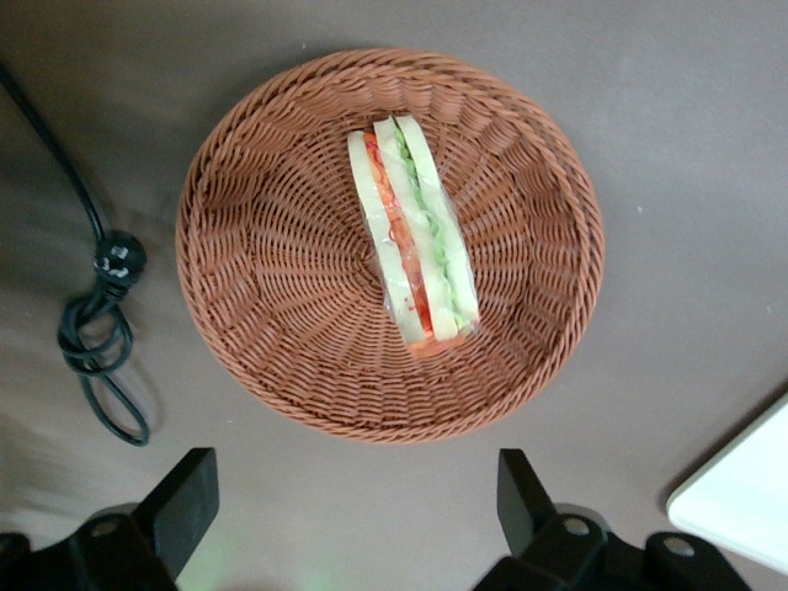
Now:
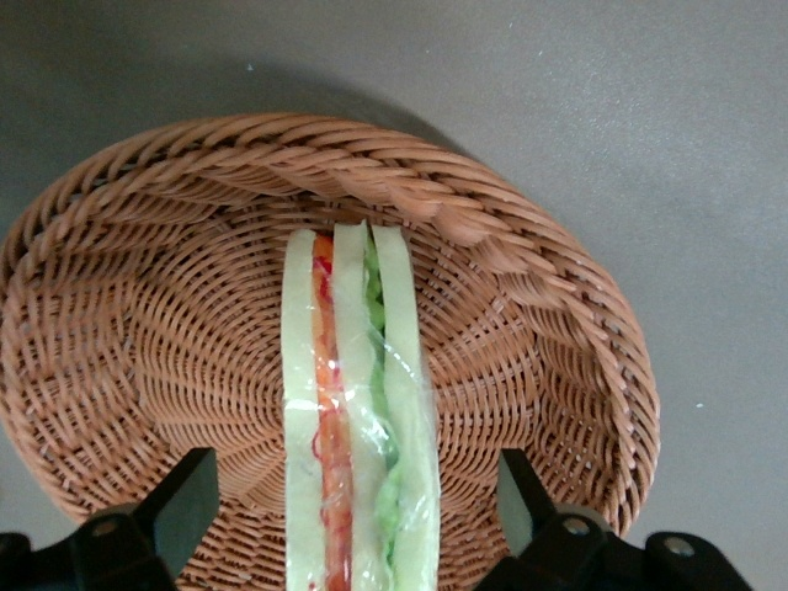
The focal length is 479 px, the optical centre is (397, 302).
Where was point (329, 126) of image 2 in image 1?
[363, 53]
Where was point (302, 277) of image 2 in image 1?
[361, 154]
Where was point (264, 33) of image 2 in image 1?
[309, 23]
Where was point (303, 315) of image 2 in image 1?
[367, 173]
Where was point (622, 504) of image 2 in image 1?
[589, 263]
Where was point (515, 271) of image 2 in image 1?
[485, 124]
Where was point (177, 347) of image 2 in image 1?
[284, 244]
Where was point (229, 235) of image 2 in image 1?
[307, 153]
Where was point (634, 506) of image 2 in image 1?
[598, 261]
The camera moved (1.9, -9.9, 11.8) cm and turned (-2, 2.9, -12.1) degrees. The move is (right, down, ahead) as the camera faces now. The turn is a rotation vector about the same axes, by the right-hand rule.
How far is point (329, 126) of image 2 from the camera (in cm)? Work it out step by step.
In image 1: (363, 53)
Lens distortion: small
Without the rotation = (363, 53) rotated by (2, -2.9, 12.1) degrees = (394, 27)
Disparity in y = 27 - 126 = -99 px
Pixels from centre = 27 - 302 = -275 px
Depth = (focal length · move down - pixels from centre · move ahead) / disparity = (479 · (-9.9) - (-275) · 11.8) / (-99) = (-4742.1 - (-3245)) / (-99) = -1497.1 / (-99) = 15.1 cm
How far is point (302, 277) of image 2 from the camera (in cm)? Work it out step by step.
In image 1: (361, 154)
Lens distortion: small
Without the rotation = (361, 154) rotated by (2, -2.9, 12.1) degrees = (370, 128)
Disparity in y = 128 - 277 = -149 px
Pixels from centre = 128 - 302 = -174 px
Depth = (focal length · move down - pixels from centre · move ahead) / disparity = (479 · (-9.9) - (-174) · 11.8) / (-149) = (-4742.1 - (-2053.2)) / (-149) = -2688.9 / (-149) = 18.0 cm
